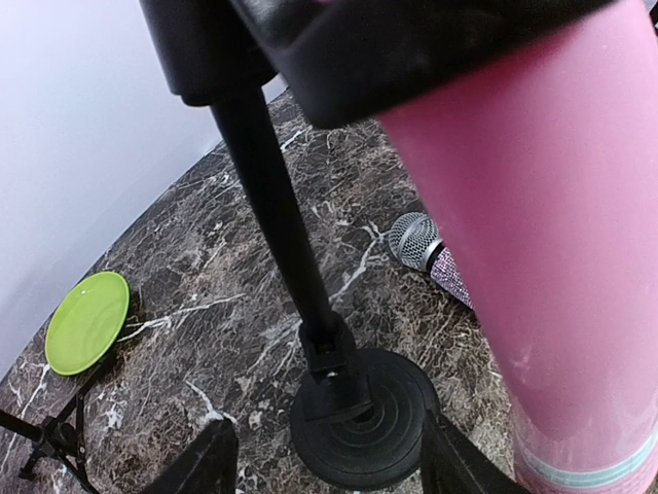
How far left or right of the fingertips is the green plate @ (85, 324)? Use a full sentence.
The arm's lateral step to align the jaws with the green plate is 30.3 cm to the left.

What's the approach distance from the fingertips to the green plate? Use a full sentence.
The green plate lies ahead of the gripper tips, along the gripper axis, by 23.9 cm.

